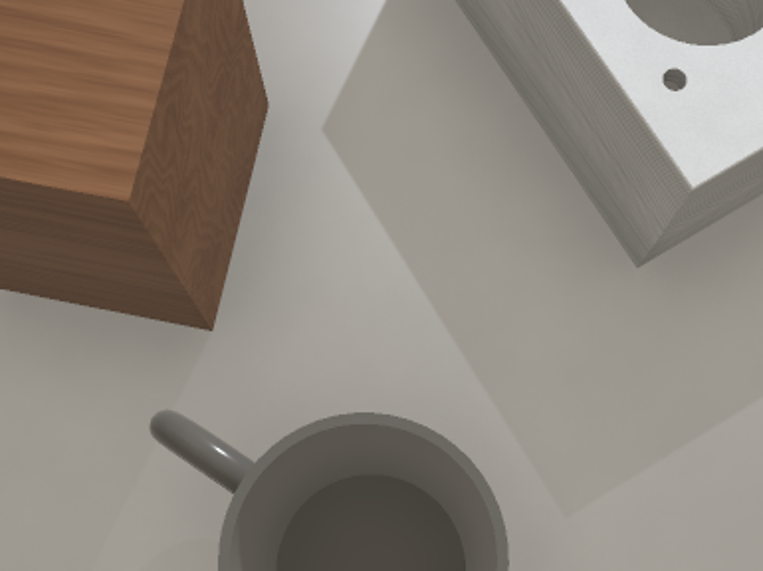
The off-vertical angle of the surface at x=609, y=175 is 0 deg.
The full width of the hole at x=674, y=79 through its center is 0.7 cm.
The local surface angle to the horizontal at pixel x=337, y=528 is 0 deg.
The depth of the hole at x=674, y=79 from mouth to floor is 0.8 cm.
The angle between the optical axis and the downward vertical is 16 deg.
